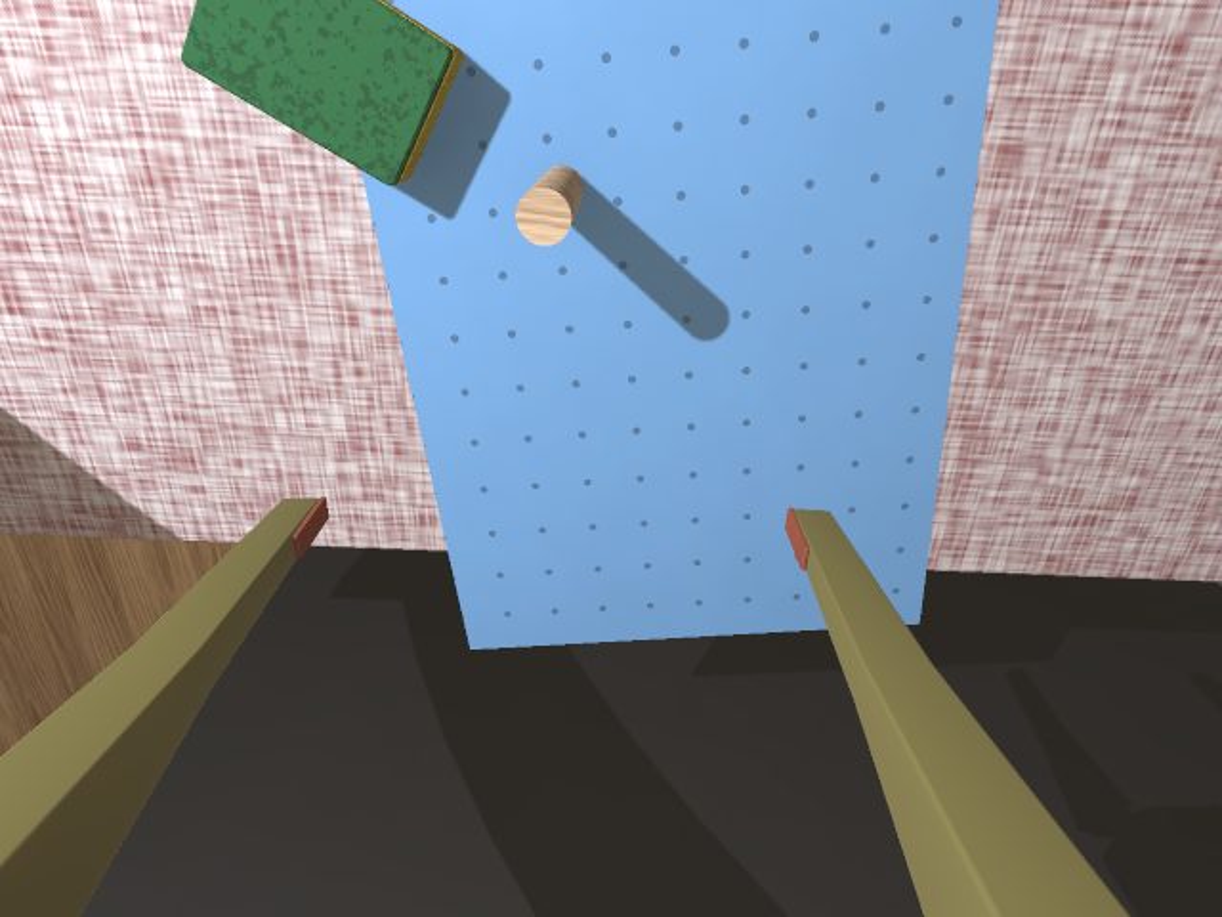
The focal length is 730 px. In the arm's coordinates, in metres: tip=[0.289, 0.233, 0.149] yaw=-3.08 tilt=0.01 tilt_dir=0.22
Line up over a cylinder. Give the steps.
Cylinder: at (550, 207)
Spot straight below the gripper: (596, 271)
Gap right in the image ≈ -0.013 m
Gap up in the image ≈ 0.039 m
Image right, in the arm's axes = (cos(yaw), sin(yaw)) = (cos(-3.08), sin(-3.08)) = (-0.998, -0.062)
Image up, in the arm's axes = (-sin(yaw), cos(yaw)) = (0.062, -0.998)
Move = gap right * image right + gap up * image up = -0.013 * (-0.998, -0.062) + 0.039 * (0.062, -0.998) = (0.015, -0.038) m
Target = tip + move = (0.289, 0.233) + (0.015, -0.038) = (0.304, 0.195) m
Length of the move = sqrt(0.015^2 + (-0.038)^2) = 0.041 m
Lined up before the move (within 0.02 m)? 0.041 >= 0.02, so no
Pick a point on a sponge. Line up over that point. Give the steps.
Sponge: at (331, 73)
Spot straight below the gripper: (596, 271)
Gap right in the image ≈ -0.098 m
Gap up in the image ≈ 0.076 m
Image right, in the arm's axes = (cos(yaw), sin(yaw)) = (cos(-3.08), sin(-3.08)) = (-0.998, -0.062)
Image up, in the arm's axes = (-sin(yaw), cos(yaw)) = (0.062, -0.998)
Move = gap right * image right + gap up * image up = -0.098 * (-0.998, -0.062) + 0.076 * (0.062, -0.998) = (0.103, -0.070) m
Target = tip + move = (0.289, 0.233) + (0.103, -0.070) = (0.392, 0.163) m
Length of the move = sqrt(0.103^2 + (-0.070)^2) = 0.125 m
Lined up before the move (within 0.02 m)? 0.125 >= 0.02, so no
